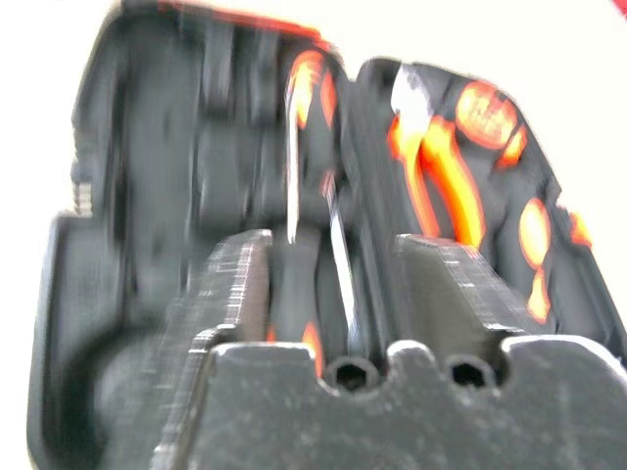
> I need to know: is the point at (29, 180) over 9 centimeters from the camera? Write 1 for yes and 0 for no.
1
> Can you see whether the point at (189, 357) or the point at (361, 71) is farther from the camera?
point at (361, 71)
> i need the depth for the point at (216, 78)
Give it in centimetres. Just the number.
22
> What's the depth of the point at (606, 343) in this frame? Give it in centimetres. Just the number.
20
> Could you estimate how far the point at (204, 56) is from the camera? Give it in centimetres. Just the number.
22
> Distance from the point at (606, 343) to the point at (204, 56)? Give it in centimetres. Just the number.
27
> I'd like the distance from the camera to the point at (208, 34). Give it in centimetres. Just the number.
23
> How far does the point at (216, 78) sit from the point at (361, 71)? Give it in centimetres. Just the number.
9
